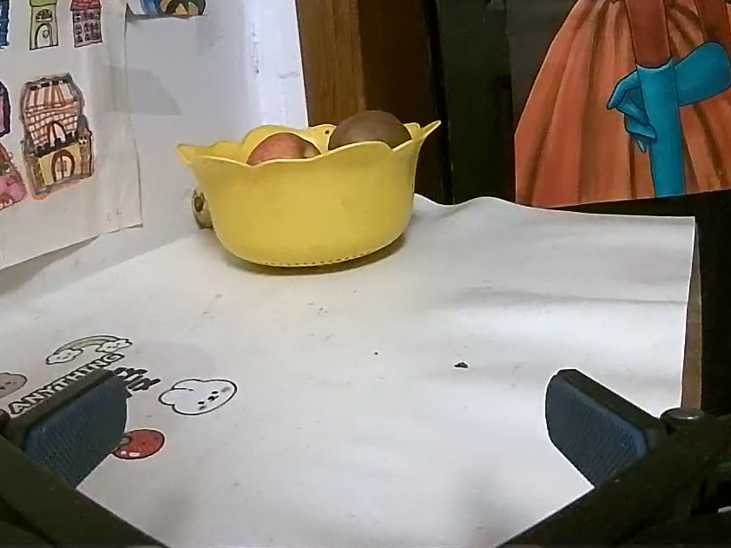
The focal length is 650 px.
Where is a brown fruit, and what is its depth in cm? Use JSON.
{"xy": [373, 124], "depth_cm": 50.8}
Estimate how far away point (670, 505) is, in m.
0.064
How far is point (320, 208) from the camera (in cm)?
48.4
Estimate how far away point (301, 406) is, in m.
0.319
